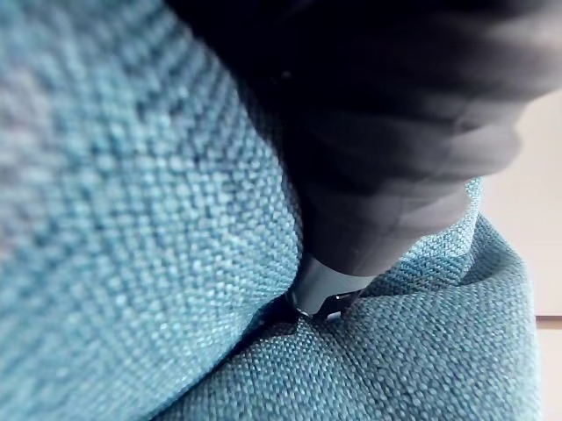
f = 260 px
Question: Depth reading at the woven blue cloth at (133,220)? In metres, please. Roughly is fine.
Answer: 0.05

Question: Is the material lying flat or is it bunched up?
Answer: It is bunched up.

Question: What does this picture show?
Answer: It shows a close-up of coarse blue woven fabric with a dark, grey-tipped object pressed against it.

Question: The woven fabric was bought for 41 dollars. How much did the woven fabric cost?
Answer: It cost 41 dollars.

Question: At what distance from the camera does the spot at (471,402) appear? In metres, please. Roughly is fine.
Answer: 0.07

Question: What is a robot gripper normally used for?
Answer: Grasping and holding things.

